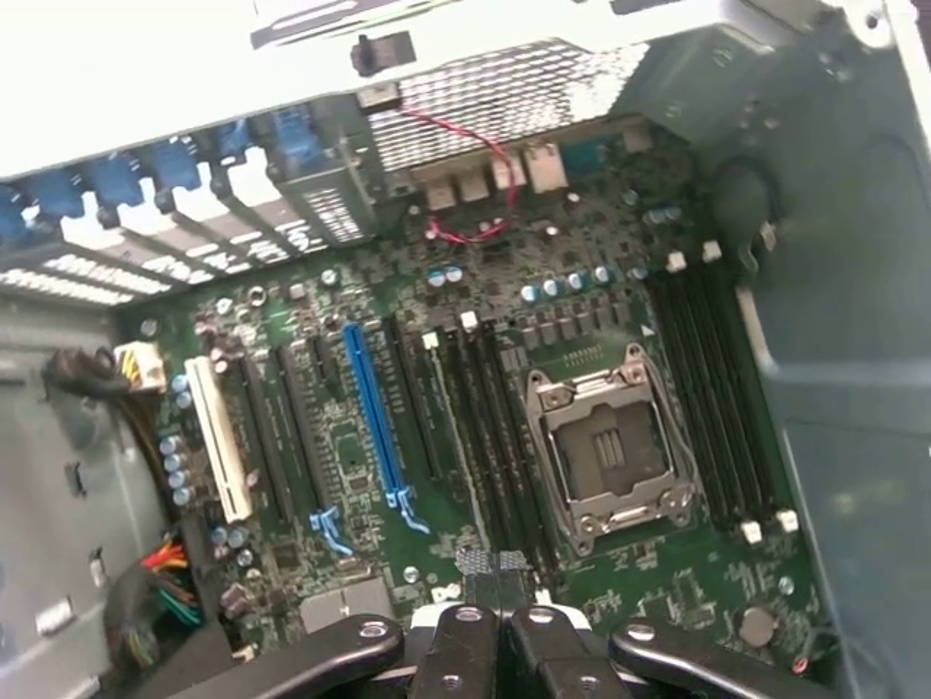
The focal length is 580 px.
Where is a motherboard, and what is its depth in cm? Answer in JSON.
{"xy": [393, 407], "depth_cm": 30.9}
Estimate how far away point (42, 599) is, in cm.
21.1
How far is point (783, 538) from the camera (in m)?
0.313
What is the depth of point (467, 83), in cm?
21.1
